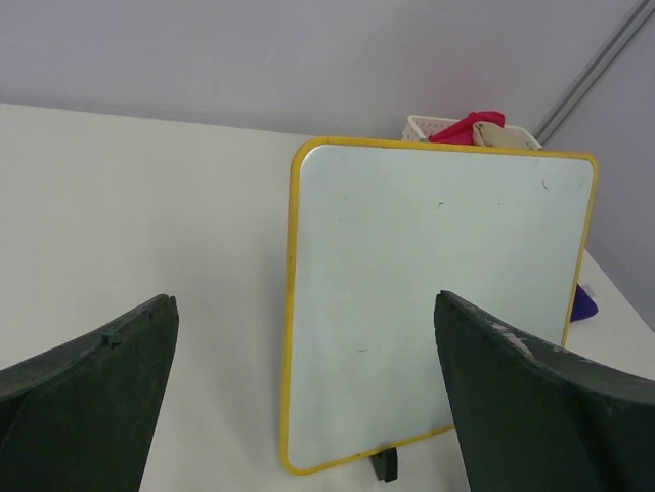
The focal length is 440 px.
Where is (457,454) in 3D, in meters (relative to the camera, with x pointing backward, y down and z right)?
(-0.460, 0.216, 0.135)

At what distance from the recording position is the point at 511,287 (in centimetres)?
44.4

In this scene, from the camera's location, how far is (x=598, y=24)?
0.794m

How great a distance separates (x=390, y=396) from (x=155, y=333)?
1.022 ft

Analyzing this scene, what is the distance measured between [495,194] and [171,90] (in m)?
0.488

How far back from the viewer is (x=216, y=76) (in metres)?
0.649

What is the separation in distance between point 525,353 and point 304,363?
0.879 ft

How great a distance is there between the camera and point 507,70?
813mm

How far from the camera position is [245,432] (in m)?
0.402

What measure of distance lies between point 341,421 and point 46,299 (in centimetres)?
30.4

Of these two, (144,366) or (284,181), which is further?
(284,181)

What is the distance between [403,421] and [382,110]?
1.829 feet

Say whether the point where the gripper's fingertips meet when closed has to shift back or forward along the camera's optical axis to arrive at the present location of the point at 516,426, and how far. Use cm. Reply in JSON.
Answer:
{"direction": "back", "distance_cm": 5.9}

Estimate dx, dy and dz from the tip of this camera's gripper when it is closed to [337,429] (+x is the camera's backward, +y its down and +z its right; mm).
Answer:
(-228, 138, 16)

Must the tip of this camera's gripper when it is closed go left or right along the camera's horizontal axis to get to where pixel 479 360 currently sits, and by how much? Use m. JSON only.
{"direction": "right", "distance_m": 0.045}

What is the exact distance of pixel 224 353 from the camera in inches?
17.54

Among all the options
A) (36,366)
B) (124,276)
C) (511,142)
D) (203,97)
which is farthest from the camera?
(511,142)

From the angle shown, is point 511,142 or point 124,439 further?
point 511,142

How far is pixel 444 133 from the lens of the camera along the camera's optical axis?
2.589 feet

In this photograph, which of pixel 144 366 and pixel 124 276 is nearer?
pixel 144 366

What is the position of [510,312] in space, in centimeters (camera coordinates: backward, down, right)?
(-45.1, 6.7, 18.3)

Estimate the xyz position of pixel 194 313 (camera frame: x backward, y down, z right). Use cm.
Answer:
(-46.3, 7.1, -14.1)

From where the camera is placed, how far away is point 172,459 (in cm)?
36.6

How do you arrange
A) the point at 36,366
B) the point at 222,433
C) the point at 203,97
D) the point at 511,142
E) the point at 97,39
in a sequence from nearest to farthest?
the point at 36,366 < the point at 222,433 < the point at 97,39 < the point at 203,97 < the point at 511,142

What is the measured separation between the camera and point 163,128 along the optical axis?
25.39 inches

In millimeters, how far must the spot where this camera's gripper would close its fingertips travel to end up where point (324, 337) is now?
207

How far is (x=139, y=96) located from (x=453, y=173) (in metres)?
0.489
